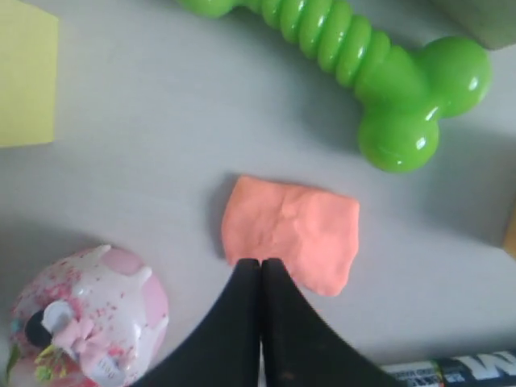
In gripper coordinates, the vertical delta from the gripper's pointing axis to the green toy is 5.1 cm up.
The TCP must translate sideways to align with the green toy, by 5.7 cm right.
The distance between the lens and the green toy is 15.3 cm.
